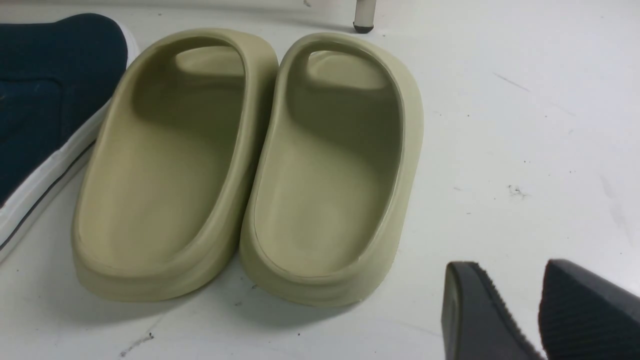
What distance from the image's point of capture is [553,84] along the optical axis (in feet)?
1.351

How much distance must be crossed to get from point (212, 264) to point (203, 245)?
1.4 cm

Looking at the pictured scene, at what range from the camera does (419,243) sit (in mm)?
276

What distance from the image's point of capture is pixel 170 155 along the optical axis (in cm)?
29.3

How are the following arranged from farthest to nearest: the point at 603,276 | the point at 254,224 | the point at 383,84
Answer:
1. the point at 383,84
2. the point at 603,276
3. the point at 254,224

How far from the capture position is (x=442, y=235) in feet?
0.921

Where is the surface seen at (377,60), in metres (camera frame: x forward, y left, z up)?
(0.286, -0.030, 0.080)

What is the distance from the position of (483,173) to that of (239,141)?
0.173 m

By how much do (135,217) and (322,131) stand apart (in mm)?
127

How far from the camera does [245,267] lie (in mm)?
241

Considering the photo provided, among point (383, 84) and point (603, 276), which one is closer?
point (603, 276)

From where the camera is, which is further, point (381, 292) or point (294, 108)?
point (294, 108)

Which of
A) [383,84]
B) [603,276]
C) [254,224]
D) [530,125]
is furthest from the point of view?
[530,125]

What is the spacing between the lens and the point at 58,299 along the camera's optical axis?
241 mm

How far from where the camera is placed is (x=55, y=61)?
1.031 ft

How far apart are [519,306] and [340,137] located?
5.85 inches

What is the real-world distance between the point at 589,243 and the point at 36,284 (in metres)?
0.320

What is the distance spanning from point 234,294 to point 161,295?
37mm

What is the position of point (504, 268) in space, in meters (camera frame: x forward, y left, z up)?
(0.264, -0.102, -0.047)

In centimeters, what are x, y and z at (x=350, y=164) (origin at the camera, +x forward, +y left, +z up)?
(29.2, -1.4, 1.5)

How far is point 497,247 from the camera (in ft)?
0.903

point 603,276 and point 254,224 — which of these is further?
point 603,276

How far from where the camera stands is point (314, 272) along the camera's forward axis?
22.9 cm
